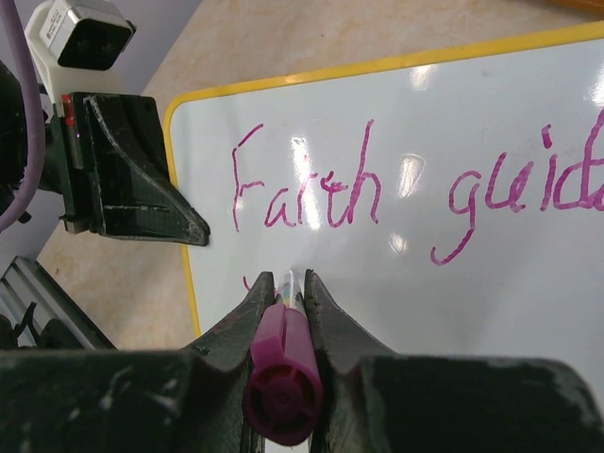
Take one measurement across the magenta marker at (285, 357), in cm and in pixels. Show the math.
Physical span ≈ 1.3 cm
Opposite edges: (251, 353), (315, 362)
Span in the image = √((315 - 251)² + (362 - 353)²) = 65 px
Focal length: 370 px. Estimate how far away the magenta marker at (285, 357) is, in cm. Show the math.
Distance = focal length × physical span / span in the image = 370 × 1.3 / 65 = 7.4 cm
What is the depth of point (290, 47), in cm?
51.1
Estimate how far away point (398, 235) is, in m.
0.185
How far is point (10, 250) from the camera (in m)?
0.636
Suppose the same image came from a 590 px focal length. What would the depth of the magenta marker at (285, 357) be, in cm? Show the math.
Distance = focal length × physical span / span in the image = 590 × 1.3 / 65 = 11.8 cm
